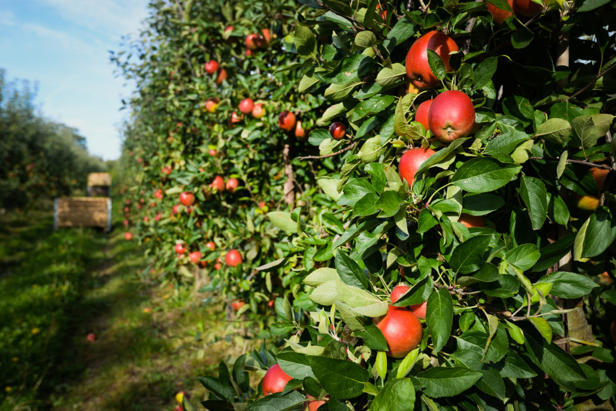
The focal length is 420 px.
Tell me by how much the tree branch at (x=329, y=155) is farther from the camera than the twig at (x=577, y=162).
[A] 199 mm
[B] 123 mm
A
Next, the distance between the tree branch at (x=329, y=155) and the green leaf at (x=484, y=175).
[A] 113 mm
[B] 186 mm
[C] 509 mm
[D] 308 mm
D
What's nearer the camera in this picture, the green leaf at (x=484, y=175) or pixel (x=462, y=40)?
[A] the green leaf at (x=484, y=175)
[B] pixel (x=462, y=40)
A
